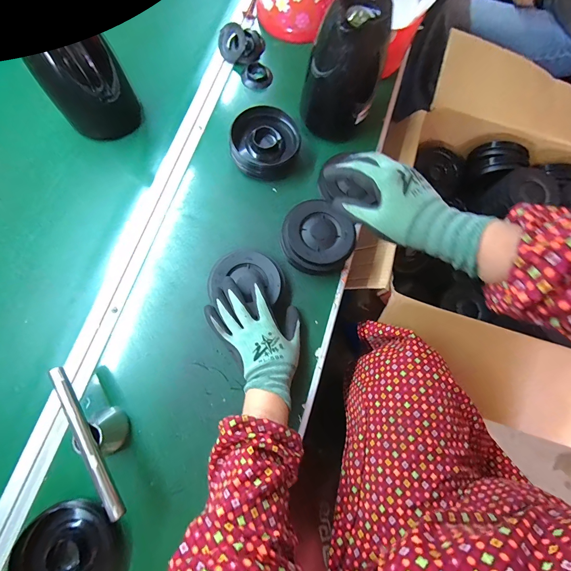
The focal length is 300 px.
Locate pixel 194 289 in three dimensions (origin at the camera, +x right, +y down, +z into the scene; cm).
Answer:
(-15.1, 0.7, 49.5)

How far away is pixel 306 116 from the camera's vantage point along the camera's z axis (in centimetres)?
56.7

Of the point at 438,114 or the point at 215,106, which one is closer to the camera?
the point at 215,106

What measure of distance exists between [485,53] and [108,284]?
0.977 m

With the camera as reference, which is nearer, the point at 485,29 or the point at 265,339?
the point at 265,339

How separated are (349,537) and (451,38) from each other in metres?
0.996

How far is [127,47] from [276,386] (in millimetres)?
678

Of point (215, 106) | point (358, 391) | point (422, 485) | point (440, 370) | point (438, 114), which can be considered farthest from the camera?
point (438, 114)

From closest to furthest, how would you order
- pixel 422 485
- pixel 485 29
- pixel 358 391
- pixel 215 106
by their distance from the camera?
1. pixel 422 485
2. pixel 358 391
3. pixel 215 106
4. pixel 485 29

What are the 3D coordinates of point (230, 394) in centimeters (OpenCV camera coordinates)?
(-8.4, 16.7, 45.6)

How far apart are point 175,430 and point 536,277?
1.571 ft

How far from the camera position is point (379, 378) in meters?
0.470

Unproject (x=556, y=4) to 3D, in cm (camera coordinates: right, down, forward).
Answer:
(82.8, -86.0, 90.6)

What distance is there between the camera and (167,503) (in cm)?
42.1

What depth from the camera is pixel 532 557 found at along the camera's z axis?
0.221m

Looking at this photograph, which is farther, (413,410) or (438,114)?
(438,114)

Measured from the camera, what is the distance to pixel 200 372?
465 mm

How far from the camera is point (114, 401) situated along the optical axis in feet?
1.463

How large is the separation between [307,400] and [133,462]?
0.878 ft

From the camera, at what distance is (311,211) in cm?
49.2

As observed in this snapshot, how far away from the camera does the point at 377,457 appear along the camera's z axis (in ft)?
1.391

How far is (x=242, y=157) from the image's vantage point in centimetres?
52.6

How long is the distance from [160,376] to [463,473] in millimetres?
459
